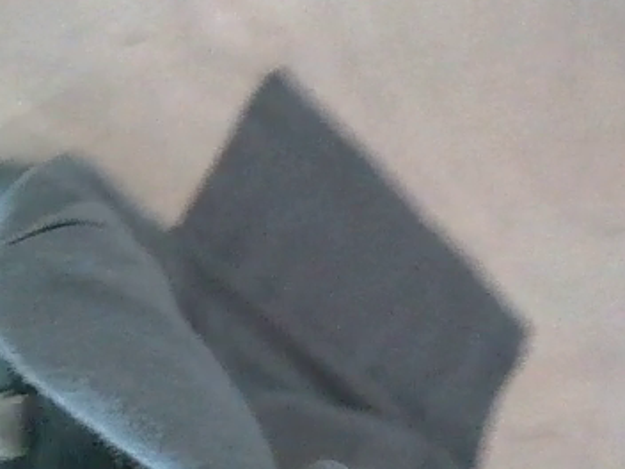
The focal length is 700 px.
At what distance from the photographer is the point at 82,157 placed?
0.965 ft

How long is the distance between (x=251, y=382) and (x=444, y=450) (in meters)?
0.12

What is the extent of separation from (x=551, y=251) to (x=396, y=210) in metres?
0.11

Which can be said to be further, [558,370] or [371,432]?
[558,370]

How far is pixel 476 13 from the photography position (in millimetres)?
400

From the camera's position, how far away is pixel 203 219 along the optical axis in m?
0.32

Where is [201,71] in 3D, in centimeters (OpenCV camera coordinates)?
(-5.0, -7.3, 32.2)

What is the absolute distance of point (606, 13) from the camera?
0.45 m

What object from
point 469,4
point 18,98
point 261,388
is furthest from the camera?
point 469,4

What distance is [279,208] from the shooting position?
0.34 metres

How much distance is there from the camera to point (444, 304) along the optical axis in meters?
0.38

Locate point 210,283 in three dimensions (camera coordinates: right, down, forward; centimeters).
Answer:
(-4.7, 2.3, 31.7)

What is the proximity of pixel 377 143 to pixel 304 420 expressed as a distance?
0.478 ft

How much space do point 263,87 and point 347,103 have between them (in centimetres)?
4.6

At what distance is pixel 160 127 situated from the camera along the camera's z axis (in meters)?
0.31

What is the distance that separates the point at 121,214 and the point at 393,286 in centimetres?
14.6

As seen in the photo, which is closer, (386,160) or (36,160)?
(36,160)

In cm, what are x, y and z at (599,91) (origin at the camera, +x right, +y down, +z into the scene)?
(17.6, -8.7, 44.5)

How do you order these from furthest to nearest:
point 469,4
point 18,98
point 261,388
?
1. point 469,4
2. point 261,388
3. point 18,98

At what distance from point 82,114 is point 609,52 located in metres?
0.33

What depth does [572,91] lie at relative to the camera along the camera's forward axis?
0.43 m

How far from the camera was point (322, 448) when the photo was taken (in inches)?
12.39
